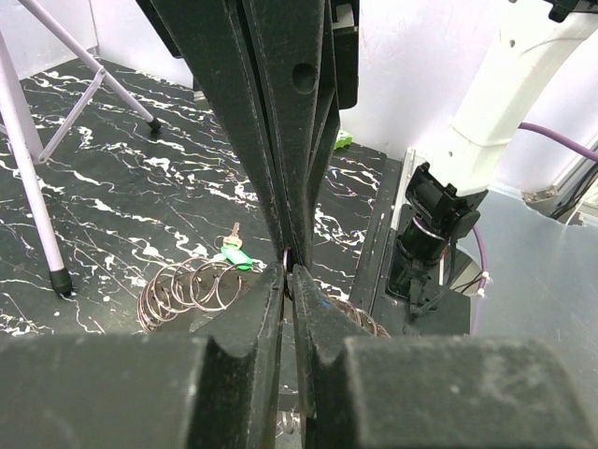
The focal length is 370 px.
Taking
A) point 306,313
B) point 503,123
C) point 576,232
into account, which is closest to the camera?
point 306,313

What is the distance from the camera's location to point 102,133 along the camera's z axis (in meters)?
0.616

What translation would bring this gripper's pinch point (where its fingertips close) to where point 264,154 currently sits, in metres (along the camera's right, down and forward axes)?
(-0.008, -0.044, -0.021)

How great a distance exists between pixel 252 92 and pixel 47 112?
682mm

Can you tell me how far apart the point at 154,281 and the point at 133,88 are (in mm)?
495

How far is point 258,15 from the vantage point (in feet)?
0.331

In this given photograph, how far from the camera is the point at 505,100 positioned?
0.349 meters

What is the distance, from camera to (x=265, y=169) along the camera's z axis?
13.1cm

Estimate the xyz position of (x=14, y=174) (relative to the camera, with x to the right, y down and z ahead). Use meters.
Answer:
(-0.394, -0.075, 0.513)

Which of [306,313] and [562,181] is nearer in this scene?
[306,313]

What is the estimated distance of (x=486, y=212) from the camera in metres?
0.662

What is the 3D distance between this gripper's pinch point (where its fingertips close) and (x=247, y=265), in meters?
0.329

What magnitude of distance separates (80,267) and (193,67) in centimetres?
39.6

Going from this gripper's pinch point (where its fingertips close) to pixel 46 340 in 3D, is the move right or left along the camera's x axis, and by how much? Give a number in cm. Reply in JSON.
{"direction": "left", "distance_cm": 2.1}

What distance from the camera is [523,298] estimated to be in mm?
525

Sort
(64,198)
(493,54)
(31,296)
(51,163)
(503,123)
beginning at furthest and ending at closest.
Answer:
1. (51,163)
2. (64,198)
3. (31,296)
4. (503,123)
5. (493,54)

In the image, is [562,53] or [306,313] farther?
[562,53]

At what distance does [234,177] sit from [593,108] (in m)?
0.608

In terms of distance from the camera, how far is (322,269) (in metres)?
0.494

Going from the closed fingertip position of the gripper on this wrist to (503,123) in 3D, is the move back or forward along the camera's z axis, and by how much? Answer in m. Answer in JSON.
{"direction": "forward", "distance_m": 0.217}

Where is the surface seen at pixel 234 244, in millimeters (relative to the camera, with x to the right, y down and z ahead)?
(-77, 23, 492)

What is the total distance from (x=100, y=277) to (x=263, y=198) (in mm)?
364

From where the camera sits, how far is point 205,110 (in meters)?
0.727

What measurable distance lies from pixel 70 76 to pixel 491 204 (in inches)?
34.17

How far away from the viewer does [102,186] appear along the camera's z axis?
52.9 cm

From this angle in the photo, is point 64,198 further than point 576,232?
No

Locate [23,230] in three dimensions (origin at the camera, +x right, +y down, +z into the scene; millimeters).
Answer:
(-334, 4, 450)
